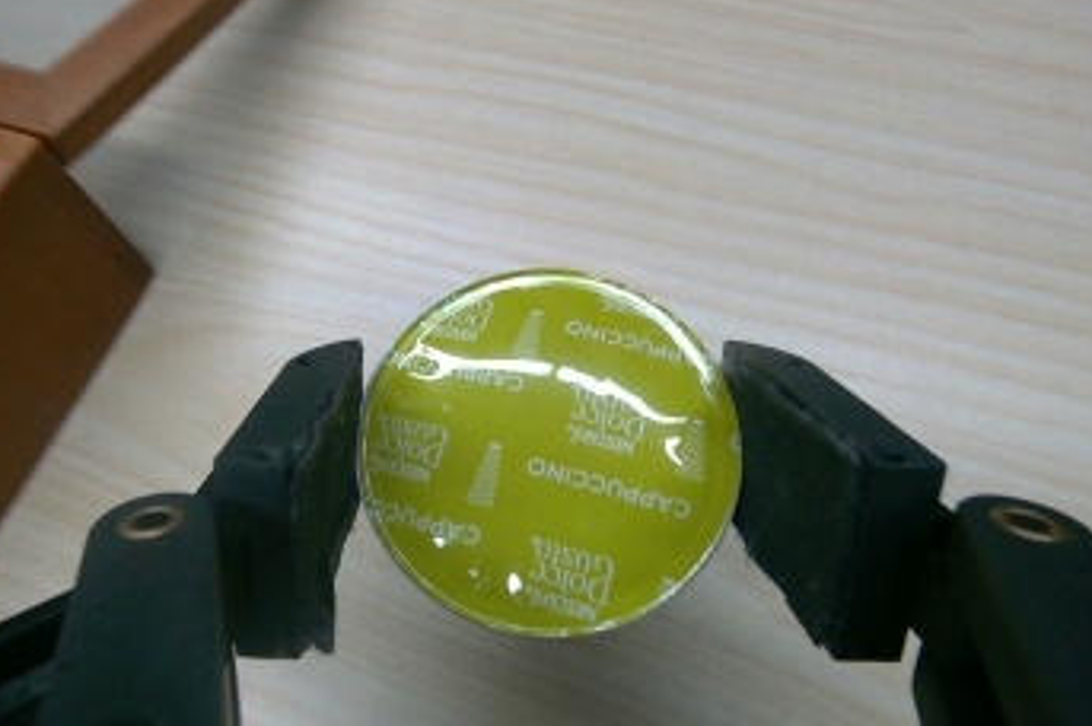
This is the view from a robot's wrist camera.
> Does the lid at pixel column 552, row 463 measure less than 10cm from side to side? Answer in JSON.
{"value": true}
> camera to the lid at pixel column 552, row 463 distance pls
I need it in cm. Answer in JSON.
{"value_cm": 8.2}
